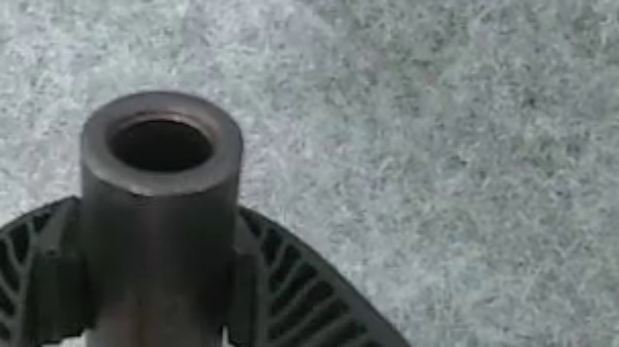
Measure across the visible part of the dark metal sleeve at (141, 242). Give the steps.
Actual size ~ 2.0 cm
Edge pixels: (80, 242), (233, 242)
Apparent size = 233 - 80 = 153 px
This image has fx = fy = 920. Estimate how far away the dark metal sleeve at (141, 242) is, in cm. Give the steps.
Distance = focal length * actual size / apparent size = 920 * 2.0 / 153 = 12.0 cm
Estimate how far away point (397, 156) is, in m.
0.202
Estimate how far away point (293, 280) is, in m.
0.114
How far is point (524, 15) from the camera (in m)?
0.201
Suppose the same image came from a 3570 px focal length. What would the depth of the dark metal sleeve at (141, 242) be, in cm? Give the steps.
Distance = focal length * actual size / apparent size = 3570 * 2.0 / 153 = 46.7 cm
